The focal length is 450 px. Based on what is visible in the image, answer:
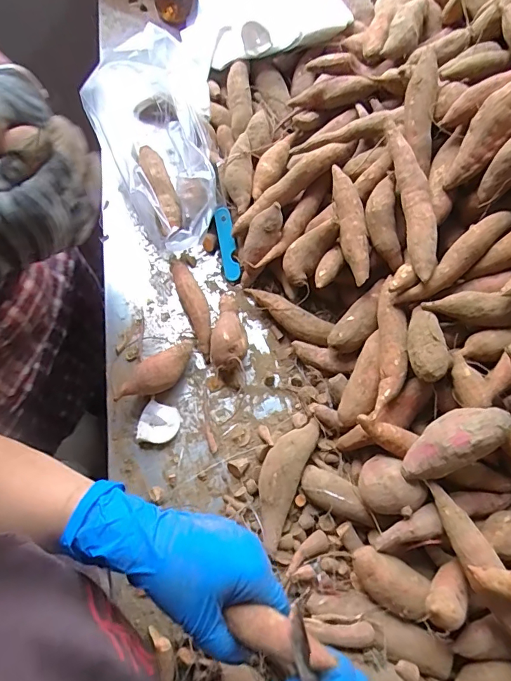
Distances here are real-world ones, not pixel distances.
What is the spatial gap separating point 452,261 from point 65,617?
423 mm

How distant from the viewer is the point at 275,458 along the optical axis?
0.455 m

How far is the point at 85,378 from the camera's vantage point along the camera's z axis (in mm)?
863

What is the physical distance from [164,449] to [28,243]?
0.250 meters

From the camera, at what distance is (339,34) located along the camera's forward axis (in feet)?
1.991

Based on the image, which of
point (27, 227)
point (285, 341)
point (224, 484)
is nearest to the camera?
point (27, 227)

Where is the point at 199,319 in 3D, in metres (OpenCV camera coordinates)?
(-0.066, -0.025, 0.518)

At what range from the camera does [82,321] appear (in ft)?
2.499

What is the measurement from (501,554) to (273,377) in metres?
0.272

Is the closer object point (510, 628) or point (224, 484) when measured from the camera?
point (510, 628)

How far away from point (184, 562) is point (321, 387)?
27.2 centimetres

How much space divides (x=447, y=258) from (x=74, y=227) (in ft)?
1.146

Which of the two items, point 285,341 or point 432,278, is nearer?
point 432,278

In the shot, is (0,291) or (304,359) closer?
(0,291)

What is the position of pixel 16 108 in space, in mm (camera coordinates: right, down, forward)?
(-199, -192, 372)

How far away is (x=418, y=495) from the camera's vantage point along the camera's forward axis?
15.77 inches

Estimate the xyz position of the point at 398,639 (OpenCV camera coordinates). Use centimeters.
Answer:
(12.4, 25.8, 38.5)

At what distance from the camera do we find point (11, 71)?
0.395m

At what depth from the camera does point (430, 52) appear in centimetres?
48.3

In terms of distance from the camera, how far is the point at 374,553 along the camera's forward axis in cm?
39.9

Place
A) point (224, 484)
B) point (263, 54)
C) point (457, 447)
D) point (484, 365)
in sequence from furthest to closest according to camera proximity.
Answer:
point (263, 54), point (224, 484), point (484, 365), point (457, 447)

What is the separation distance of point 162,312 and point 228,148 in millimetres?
235

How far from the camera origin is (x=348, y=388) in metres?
0.465
